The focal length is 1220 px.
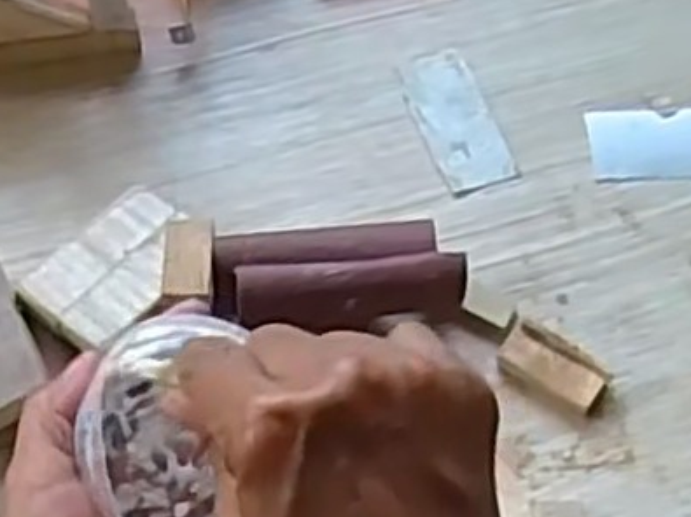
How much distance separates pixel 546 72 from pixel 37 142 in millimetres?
261

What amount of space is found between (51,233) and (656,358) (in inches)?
11.26

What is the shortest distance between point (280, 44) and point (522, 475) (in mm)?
255

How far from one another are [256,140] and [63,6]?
0.115 meters

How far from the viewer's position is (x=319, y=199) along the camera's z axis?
595mm

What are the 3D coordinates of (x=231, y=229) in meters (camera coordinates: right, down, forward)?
(-0.054, -0.014, 0.580)

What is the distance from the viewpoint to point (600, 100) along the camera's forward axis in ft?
2.040

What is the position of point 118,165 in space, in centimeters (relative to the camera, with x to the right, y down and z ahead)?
(-11.2, -4.6, 59.7)

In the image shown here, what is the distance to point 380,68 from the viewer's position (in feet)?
2.065

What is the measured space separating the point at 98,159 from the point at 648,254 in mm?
271

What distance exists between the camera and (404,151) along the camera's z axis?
23.85 inches

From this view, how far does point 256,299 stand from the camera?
20.35 inches

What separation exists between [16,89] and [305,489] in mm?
389

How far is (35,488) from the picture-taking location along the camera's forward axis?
365 millimetres

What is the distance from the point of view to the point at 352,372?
11.81 inches

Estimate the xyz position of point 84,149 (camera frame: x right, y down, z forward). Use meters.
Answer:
(-0.129, -0.054, 0.603)

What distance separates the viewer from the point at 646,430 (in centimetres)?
54.3

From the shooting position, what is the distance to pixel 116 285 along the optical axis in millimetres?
543
